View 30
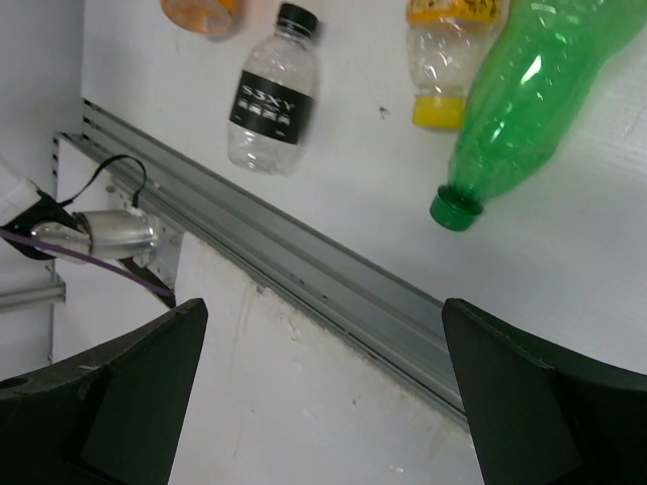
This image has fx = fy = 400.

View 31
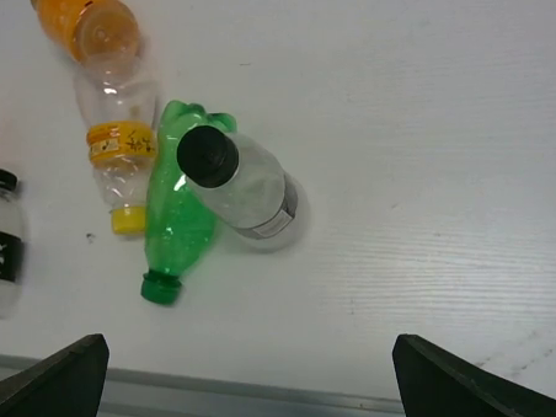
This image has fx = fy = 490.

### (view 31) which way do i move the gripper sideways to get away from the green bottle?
right

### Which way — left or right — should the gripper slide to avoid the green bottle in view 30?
left

